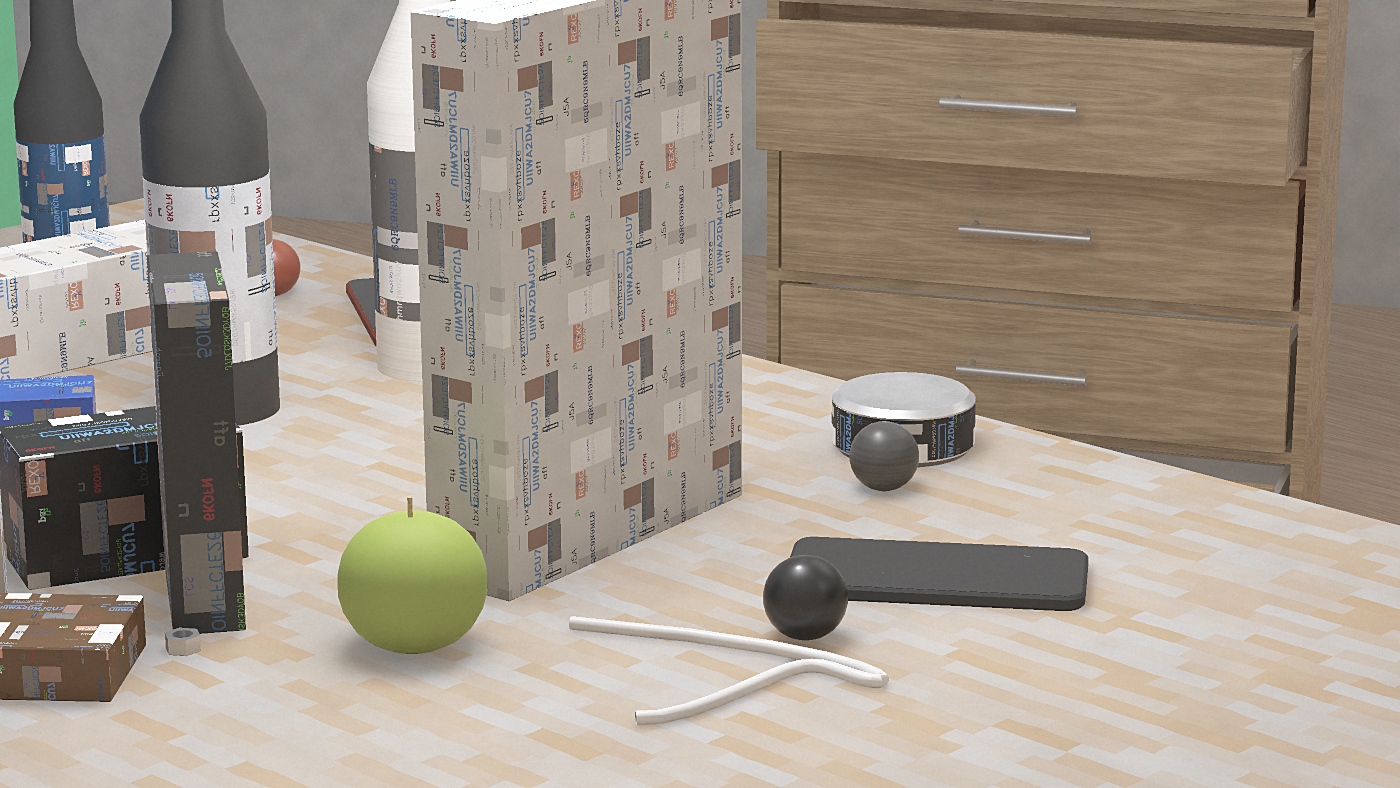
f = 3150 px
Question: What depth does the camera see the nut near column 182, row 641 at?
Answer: 1.56m

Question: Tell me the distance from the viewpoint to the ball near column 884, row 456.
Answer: 1.77m

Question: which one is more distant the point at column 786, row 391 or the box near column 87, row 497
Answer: the point at column 786, row 391

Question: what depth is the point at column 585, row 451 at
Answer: 1.66m

